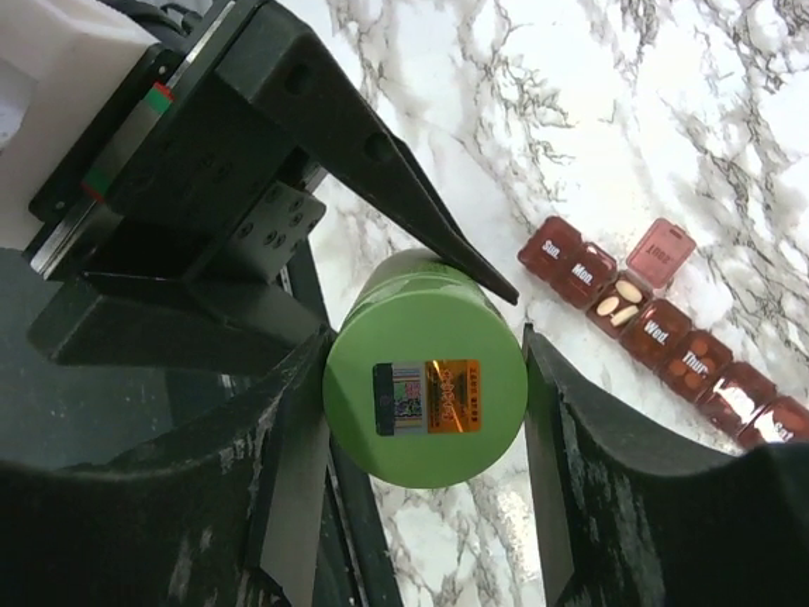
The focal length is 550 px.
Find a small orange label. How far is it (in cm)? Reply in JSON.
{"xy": [455, 380], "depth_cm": 12.9}
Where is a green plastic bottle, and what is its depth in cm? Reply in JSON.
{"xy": [427, 385], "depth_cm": 12.8}
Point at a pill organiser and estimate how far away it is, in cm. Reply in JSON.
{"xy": [621, 297], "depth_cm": 35.3}
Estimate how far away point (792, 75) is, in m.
0.358
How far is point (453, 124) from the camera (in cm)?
42.6
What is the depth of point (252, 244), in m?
0.184
